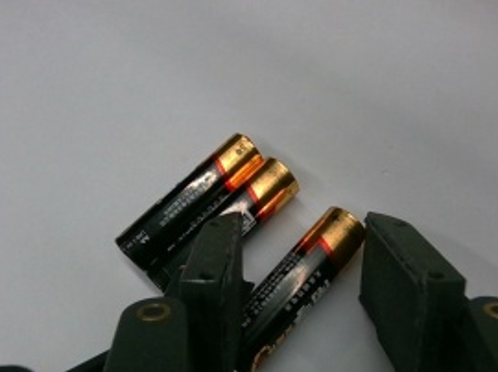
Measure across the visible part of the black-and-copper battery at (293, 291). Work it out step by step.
Physical size ≈ 1.4 cm
Edges: (271, 272), (310, 306)
Size in pixels = √((310 - 271)² + (306 - 272)²) = 52 px
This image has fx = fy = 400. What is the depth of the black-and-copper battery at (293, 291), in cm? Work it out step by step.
Distance = focal length × physical size / size in pixels = 400 × 1.4 / 52 = 10.8 cm
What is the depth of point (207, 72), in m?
0.153
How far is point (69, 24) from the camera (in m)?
0.178
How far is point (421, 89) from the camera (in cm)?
13.6
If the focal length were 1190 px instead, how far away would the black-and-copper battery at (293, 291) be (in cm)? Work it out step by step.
Distance = focal length × physical size / size in pixels = 1190 × 1.4 / 52 = 32.0 cm
